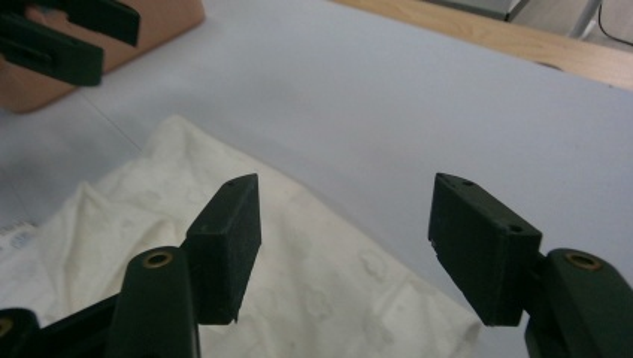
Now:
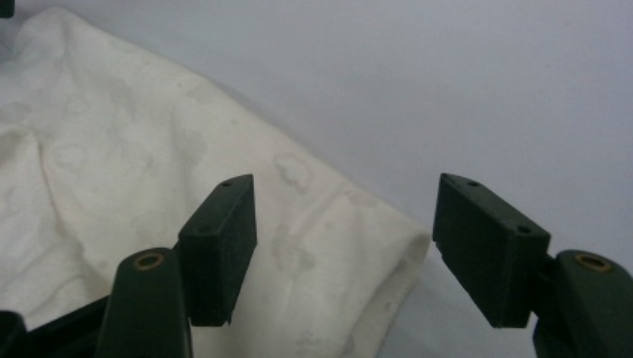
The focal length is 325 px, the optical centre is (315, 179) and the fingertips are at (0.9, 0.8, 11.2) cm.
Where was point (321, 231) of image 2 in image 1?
[395, 313]
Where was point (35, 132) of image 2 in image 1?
[172, 219]
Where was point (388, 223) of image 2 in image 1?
[447, 309]
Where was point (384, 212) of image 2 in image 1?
[442, 300]
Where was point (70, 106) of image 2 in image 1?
[191, 196]
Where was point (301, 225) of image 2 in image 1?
[382, 310]
